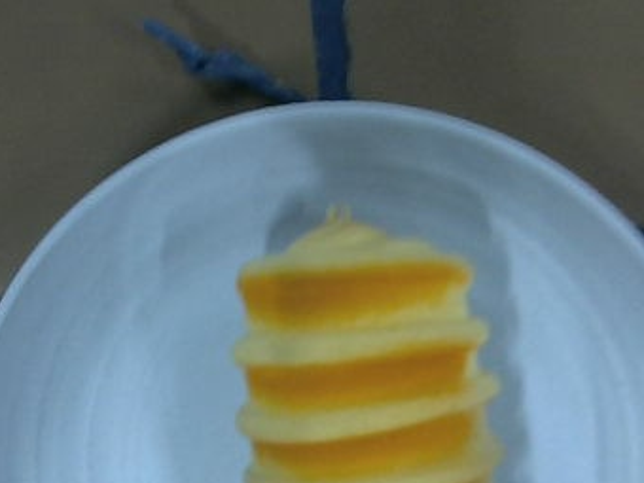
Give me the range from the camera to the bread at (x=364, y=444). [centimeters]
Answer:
20.0 cm.
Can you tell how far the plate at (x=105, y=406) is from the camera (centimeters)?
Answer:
24.9 cm.
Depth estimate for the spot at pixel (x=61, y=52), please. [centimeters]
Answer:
24.2 cm.
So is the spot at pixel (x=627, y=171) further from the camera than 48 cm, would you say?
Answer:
No.
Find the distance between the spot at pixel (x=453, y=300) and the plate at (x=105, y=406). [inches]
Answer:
4.2 in.
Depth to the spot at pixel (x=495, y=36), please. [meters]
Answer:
0.235 m.
